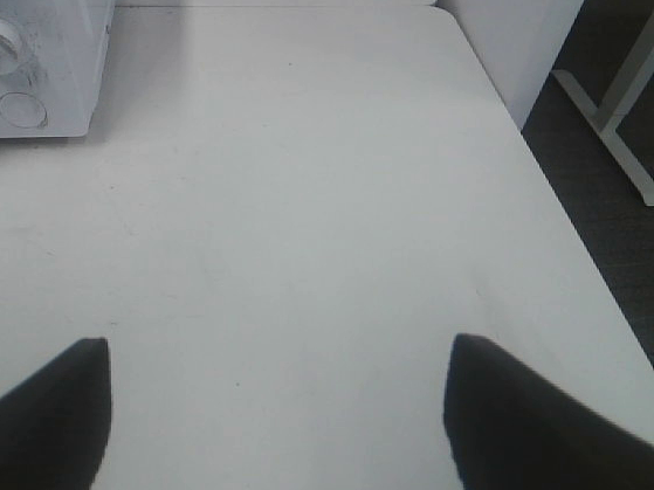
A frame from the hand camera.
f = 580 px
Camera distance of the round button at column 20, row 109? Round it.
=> It's about 0.47 m away.
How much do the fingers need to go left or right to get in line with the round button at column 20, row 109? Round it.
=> For the round button at column 20, row 109: 0.20 m to the left.
